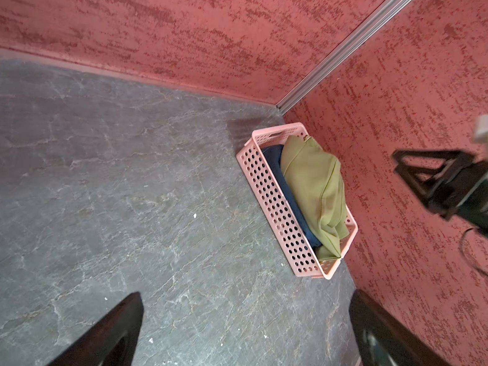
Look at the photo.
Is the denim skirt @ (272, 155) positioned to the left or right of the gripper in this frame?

The answer is right.

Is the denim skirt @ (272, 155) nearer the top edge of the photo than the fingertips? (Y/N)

Y.

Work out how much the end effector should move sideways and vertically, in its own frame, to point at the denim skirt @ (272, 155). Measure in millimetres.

Aligning the claw with the denim skirt @ (272, 155) in the gripper's own frame takes 63 millimetres to the right and 82 millimetres down.

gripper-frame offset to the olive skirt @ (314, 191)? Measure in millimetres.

You'd move 145 millimetres to the right, 128 millimetres down and 324 millimetres forward.

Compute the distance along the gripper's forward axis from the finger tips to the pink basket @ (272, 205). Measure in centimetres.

About 34.7 centimetres along the axis.

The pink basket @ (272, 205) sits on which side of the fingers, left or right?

Right for the pink basket @ (272, 205).

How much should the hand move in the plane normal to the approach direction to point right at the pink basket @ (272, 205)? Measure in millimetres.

To line the gripper up with the pink basket @ (272, 205) in its own frame, it should move 61 millimetres to the right and 173 millimetres down.

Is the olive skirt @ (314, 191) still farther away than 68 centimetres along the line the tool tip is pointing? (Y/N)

N.

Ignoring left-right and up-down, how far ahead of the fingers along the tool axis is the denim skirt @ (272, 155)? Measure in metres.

Around 0.405 metres forward.

